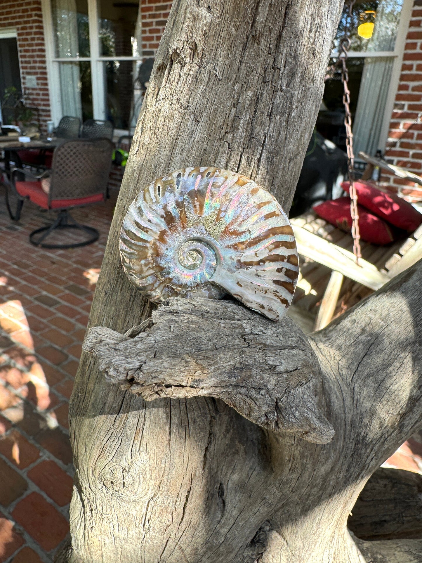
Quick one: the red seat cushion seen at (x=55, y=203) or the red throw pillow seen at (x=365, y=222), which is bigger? red seat cushion
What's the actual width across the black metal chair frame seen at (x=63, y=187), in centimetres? 74
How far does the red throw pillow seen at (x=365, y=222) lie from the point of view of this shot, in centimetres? 277
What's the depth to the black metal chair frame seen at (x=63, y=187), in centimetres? 360
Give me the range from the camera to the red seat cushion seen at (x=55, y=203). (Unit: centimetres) 365
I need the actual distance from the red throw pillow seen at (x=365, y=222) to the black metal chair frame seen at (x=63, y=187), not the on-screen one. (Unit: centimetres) 198
